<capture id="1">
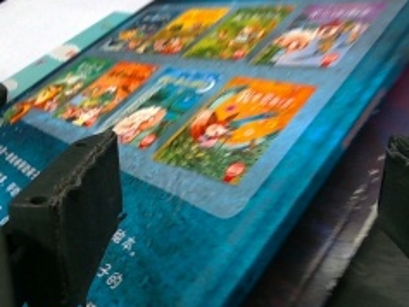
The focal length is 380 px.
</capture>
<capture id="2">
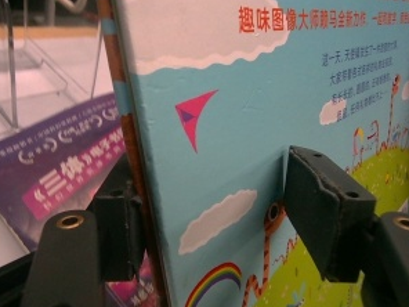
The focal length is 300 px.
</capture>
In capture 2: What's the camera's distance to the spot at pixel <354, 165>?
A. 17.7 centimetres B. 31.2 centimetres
A.
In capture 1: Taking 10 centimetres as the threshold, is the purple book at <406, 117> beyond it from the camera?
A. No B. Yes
B.
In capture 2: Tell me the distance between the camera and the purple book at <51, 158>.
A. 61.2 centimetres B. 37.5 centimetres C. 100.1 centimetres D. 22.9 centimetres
D.
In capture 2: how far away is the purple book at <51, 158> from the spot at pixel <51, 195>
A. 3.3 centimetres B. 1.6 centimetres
A.
